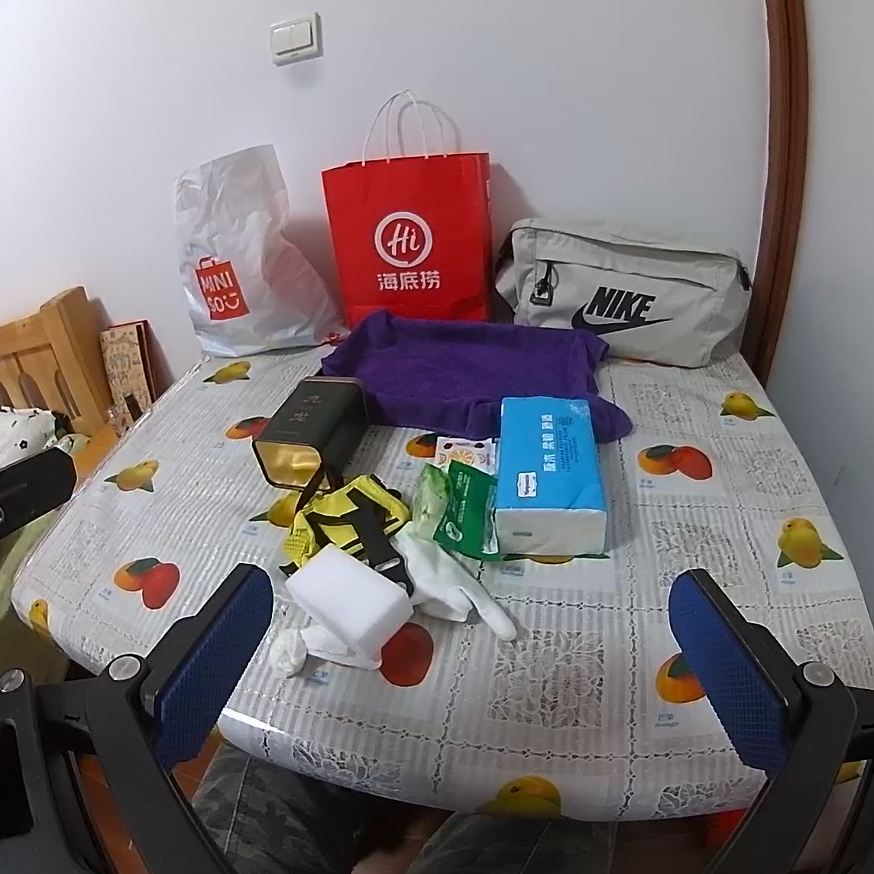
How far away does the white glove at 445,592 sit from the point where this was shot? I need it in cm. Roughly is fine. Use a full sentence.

The white glove at 445,592 is at a depth of 34 centimeters.

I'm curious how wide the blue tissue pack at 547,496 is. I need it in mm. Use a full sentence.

Edge to edge, the blue tissue pack at 547,496 spans 84 millimeters.

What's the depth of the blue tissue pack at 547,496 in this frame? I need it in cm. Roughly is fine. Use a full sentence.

From where the picture was taken, the blue tissue pack at 547,496 is about 36 centimeters away.

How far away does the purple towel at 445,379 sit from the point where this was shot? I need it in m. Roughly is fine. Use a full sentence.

From the viewpoint of this photo, the purple towel at 445,379 is 0.61 meters away.

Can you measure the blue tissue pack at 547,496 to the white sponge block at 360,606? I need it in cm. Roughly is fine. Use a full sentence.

The distance of the blue tissue pack at 547,496 from the white sponge block at 360,606 is about 16 centimeters.

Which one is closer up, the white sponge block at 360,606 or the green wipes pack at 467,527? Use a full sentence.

Comparing the white sponge block at 360,606 with the green wipes pack at 467,527, the nearer to the camera is the white sponge block.

